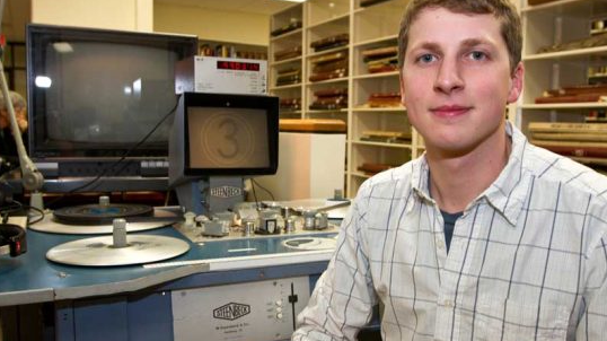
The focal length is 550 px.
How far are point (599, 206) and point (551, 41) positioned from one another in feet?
8.78

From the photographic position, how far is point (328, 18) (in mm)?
5243

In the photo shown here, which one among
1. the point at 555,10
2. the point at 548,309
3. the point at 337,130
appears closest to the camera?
the point at 548,309

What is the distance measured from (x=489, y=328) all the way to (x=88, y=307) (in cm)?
81

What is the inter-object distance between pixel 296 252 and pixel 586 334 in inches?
26.7

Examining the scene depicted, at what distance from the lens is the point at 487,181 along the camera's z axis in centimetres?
99

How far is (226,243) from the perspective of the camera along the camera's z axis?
1.41m

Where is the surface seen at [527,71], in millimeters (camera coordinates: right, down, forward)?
(1284, -566, 3156)

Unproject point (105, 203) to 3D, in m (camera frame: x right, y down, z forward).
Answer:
(-0.63, 0.11, 1.79)

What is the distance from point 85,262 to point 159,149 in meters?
0.78

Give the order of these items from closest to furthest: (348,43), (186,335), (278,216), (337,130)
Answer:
(186,335) < (278,216) < (337,130) < (348,43)

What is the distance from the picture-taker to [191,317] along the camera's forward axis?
1260 millimetres

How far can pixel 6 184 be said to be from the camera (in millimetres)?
1774

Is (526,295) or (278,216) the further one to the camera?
(278,216)

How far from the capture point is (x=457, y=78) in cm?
91

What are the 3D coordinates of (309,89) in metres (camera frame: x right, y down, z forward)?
(0.06, -0.80, 5.52)

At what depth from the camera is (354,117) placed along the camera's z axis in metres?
4.69

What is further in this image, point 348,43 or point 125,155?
point 348,43

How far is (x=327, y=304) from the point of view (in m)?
1.12

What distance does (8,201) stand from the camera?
1.75 metres

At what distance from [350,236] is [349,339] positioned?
206 mm

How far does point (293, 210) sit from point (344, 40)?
3.21m

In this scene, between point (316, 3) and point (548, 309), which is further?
point (316, 3)
